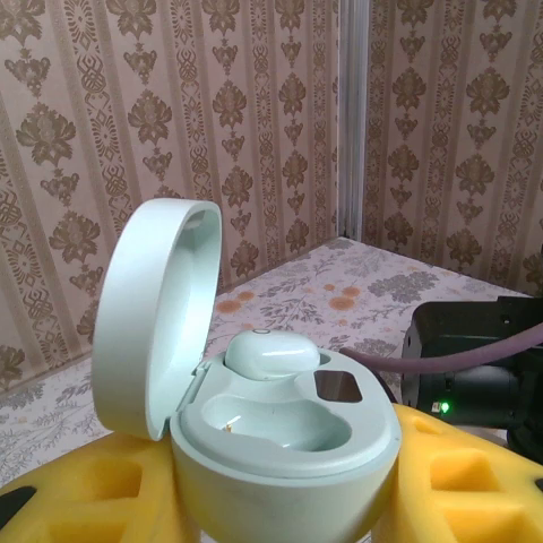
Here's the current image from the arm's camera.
Prompt: What distance separates the charging case located at 285,457 from the earbud located at 263,355, in cm? Answer in JSON.
Response: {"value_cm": 3.1}

Prompt: Sanity check: how long is the earbud really, in cm? Answer in JSON.
Response: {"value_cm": 2.0}

Prompt: distance camera the earbud
Answer in cm. Answer in JSON.
Response: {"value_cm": 9.1}

Prompt: Depth to the charging case, please. Answer in cm. Answer in JSON.
Response: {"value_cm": 6.1}

